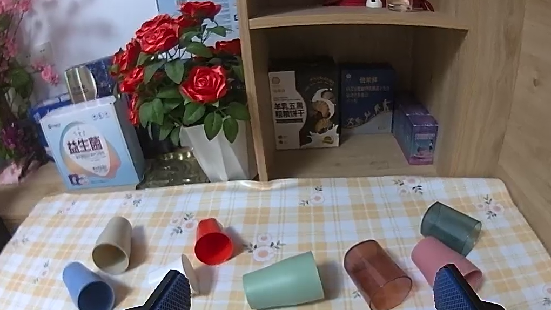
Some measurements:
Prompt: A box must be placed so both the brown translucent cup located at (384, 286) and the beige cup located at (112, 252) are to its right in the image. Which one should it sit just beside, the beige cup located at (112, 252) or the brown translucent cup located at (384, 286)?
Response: The beige cup.

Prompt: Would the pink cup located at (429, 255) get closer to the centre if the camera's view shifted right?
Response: Yes.

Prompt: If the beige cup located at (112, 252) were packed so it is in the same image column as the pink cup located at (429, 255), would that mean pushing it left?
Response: No.

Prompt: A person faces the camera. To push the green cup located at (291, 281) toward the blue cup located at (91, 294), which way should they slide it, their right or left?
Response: Right.

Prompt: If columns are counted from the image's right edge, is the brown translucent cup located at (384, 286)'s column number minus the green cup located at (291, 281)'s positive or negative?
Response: Negative.

